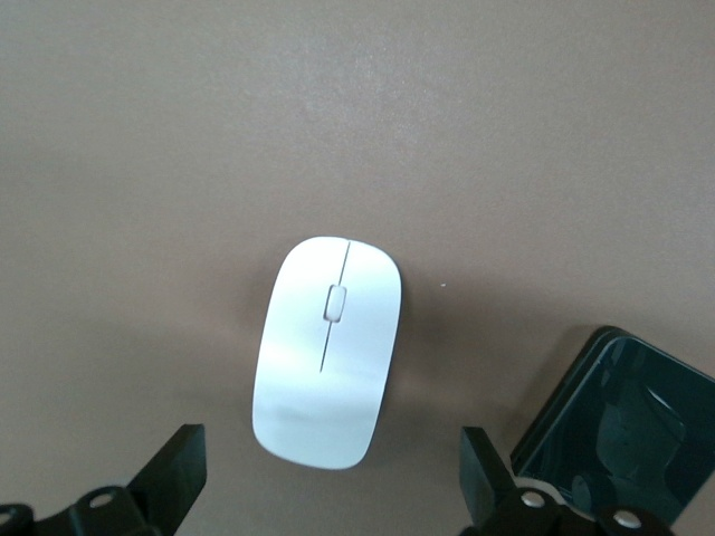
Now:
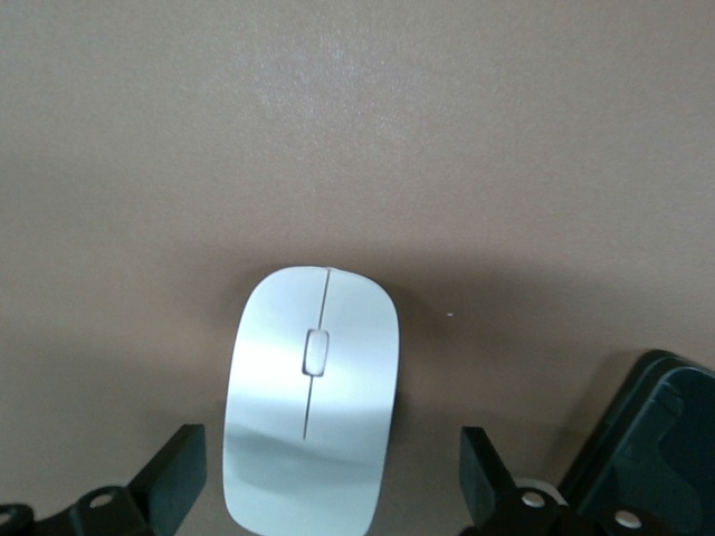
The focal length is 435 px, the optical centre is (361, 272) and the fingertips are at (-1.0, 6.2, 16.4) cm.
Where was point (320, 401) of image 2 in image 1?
[335, 341]
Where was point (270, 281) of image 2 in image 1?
[301, 247]
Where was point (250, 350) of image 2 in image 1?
[283, 300]
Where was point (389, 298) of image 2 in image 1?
[396, 267]
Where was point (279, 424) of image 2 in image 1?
[301, 361]
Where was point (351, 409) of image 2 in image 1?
[360, 346]
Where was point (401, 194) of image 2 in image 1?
[411, 186]
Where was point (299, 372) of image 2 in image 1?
[321, 318]
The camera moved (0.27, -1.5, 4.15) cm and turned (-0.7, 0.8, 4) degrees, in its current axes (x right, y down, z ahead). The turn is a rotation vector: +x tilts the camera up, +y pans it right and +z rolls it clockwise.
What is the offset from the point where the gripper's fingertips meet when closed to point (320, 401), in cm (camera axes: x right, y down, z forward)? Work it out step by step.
Same point in image 1: (335, 341)
Lens distortion: small
With the camera's turn undone = (335, 341) rotated by (0.7, -0.8, -4) degrees = (334, 337)
Parallax in y = 337 − 401 = -64 px
Pixels from centre = 337 − 272 = 65 px
Depth = (focal length × move down − pixels from centre × move ahead) ÷ parallax = (435 × (-1.5) − 65 × 4.15) ÷ (-64) = (-652.5 − 269.75) ÷ (-64) = -922.25 ÷ (-64) = 14.4 cm
Right of the camera = (x − centre x) × depth ÷ focal length = (320 − 361) × 14.4 ÷ 435 = -1.4 cm
Down from the camera = (y − centre y) × depth ÷ focal length = (401 − 272) × 14.4 ÷ 435 = 4.3 cm
From the fingertips = (right, down, depth) − fingertips = (-1.4, 4.3, 14.4) − (-1.0, 6.2, 16.4) = (-0.4, -1.9, -2.0) cm
Would the fingertips close on that exact spot? no
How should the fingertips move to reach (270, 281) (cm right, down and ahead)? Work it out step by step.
Same point in image 1: (301, 247)
Lens distortion: small
With the camera's turn undone = (301, 247) rotated by (0.7, -0.8, -4) degrees = (293, 246)
Parallax in y = 246 − 281 = -35 px
Pixels from centre = 246 − 272 = -26 px
Depth = (focal length × move down − pixels from centre × move ahead) ÷ parallax = (435 × (-1.5) − (-26) × 4.15) ÷ (-35) = (-652.5 − (-107.9)) ÷ (-35) = -544.6 ÷ (-35) = 15.6 cm
Right of the camera = (x − centre x) × depth ÷ focal length = (270 − 361) × 15.6 ÷ 435 = -3.3 cm
Down from the camera = (y − centre y) × depth ÷ focal length = (281 − 272) × 15.6 ÷ 435 = 0.3 cm
From the fingertips = (right, down, depth) − fingertips = (-3.3, 0.3, 15.6) − (-1.0, 6.2, 16.4) = (-2.3, -5.9, -0.8) cm
Would the fingertips close on that exact spot? no
